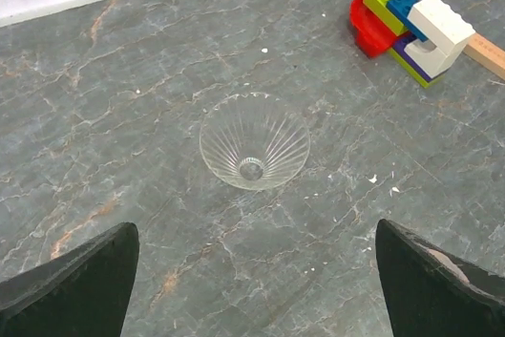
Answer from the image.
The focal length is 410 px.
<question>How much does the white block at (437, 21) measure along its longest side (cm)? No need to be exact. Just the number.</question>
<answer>7</answer>
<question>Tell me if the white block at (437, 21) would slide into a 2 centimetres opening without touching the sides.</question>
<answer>No</answer>
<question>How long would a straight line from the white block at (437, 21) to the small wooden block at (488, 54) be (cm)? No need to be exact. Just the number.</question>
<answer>12</answer>
